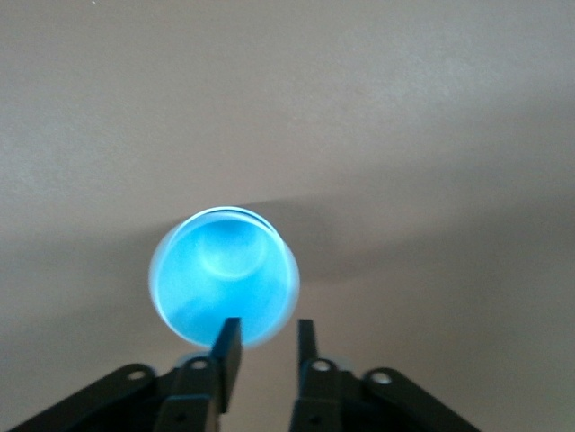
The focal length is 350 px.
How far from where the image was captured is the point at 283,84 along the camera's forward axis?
0.921 ft

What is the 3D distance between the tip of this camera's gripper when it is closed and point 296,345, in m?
0.164

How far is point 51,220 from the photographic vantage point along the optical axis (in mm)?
280

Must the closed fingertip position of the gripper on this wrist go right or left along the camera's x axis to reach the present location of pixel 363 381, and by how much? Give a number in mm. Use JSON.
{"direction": "right", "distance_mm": 34}

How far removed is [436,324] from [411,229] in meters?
0.096

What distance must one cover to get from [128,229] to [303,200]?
14.8cm

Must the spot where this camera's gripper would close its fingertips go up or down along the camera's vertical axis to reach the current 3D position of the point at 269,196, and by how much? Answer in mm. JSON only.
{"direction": "up", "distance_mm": 82}

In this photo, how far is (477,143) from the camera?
0.303 meters

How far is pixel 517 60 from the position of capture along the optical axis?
29.5 centimetres

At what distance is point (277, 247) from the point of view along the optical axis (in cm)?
26.7

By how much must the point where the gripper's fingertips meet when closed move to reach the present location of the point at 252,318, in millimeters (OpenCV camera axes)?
(-13, -2, 50)

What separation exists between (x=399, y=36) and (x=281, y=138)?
0.127m

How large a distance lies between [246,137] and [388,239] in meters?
0.151

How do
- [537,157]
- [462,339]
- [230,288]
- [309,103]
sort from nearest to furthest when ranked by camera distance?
[230,288], [309,103], [537,157], [462,339]

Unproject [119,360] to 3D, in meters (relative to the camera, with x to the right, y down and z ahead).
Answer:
(-0.151, 0.124, 0.305)

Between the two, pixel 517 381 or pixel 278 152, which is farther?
pixel 517 381

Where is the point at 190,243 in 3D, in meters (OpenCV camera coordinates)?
(-0.074, 0.017, 0.256)

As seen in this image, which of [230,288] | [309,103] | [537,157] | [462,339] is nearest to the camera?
[230,288]

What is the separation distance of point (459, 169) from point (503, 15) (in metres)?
0.130

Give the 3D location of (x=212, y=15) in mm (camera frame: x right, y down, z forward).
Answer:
(-60, -158, 267)

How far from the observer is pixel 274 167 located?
0.291 m

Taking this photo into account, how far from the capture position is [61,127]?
0.883 feet

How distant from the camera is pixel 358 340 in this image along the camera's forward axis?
0.322 metres

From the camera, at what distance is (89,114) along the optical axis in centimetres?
27.0

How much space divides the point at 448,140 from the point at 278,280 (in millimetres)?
192

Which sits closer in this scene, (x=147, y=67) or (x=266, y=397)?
(x=147, y=67)
